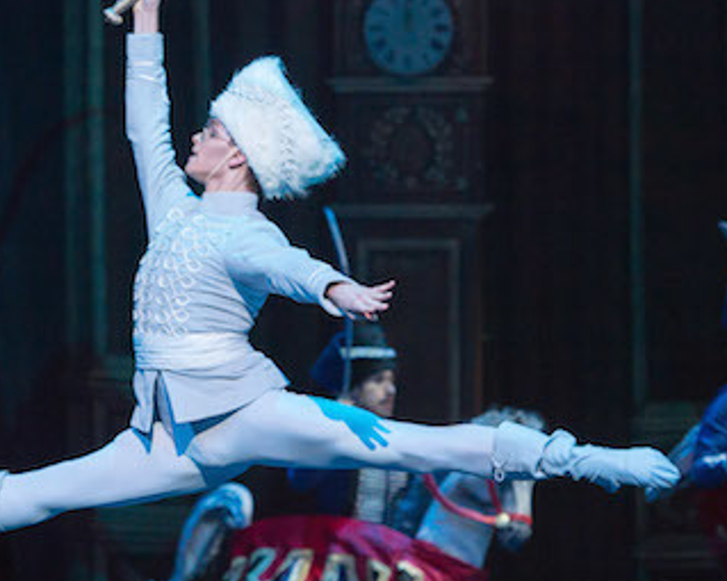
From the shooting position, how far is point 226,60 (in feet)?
59.7

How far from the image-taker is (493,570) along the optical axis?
1870 centimetres

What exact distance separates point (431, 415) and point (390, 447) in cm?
875

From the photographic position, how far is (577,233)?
729 inches

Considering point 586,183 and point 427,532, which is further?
point 586,183

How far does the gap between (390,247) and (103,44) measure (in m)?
1.32

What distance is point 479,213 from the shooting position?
17.9m

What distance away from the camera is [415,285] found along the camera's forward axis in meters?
17.9

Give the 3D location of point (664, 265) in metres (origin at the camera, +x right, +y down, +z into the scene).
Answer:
(1.15, -0.10, 18.39)

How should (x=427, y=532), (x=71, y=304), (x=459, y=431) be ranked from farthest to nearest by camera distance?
(x=71, y=304) → (x=427, y=532) → (x=459, y=431)

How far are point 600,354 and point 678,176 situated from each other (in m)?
0.74

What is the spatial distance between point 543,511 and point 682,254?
44.9 inches

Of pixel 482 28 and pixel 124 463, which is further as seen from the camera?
pixel 482 28

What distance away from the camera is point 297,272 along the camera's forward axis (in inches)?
348

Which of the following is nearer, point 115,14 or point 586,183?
point 115,14

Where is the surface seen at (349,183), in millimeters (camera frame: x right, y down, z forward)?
(-51, -402, 17967)

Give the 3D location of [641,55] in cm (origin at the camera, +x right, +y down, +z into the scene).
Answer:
(106, -90, 1833)

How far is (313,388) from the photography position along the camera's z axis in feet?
59.4

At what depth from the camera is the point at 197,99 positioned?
1781cm

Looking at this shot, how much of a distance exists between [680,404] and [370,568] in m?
3.93

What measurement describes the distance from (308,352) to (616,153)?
4.66 feet

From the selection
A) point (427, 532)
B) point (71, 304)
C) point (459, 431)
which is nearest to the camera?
point (459, 431)

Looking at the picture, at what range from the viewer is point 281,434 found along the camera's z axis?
9.13m
